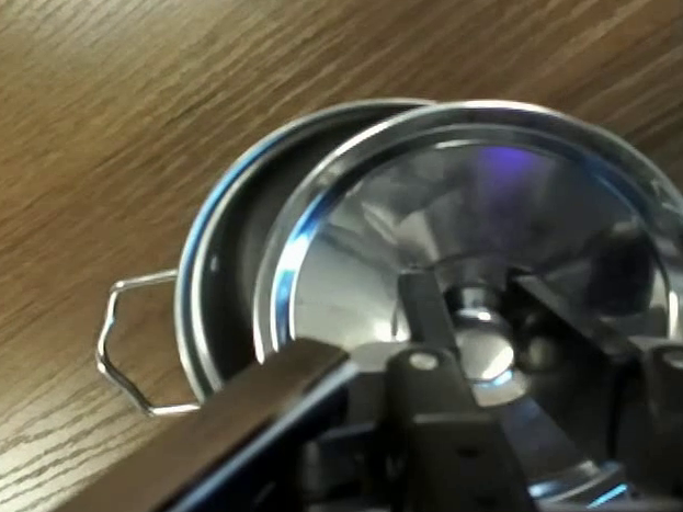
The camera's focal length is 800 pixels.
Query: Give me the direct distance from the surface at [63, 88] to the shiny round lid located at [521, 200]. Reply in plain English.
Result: ~126 millimetres
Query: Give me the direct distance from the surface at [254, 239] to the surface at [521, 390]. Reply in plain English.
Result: ~78 millimetres
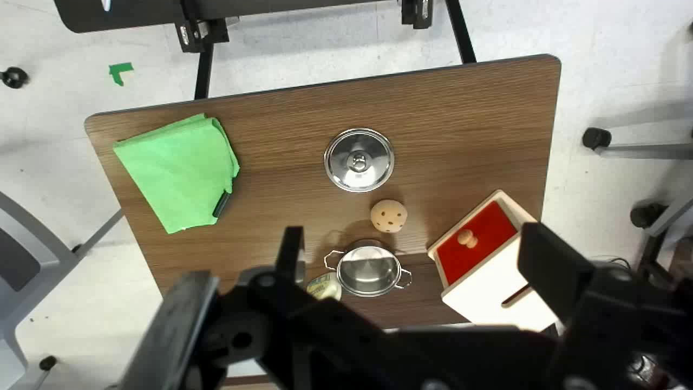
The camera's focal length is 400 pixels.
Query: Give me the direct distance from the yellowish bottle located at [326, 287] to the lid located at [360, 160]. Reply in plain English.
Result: ~231 millimetres
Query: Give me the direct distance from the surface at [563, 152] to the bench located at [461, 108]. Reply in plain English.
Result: ~965 millimetres
